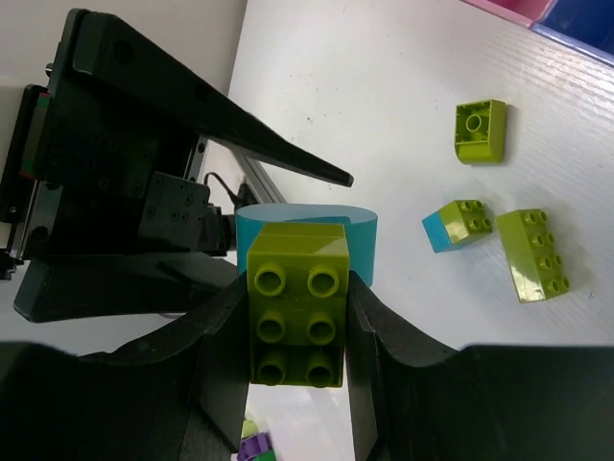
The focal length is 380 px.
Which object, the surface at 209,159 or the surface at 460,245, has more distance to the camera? the surface at 209,159
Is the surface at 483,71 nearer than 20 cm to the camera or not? no
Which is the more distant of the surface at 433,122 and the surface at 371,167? the surface at 371,167
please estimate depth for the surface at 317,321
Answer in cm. 11 cm
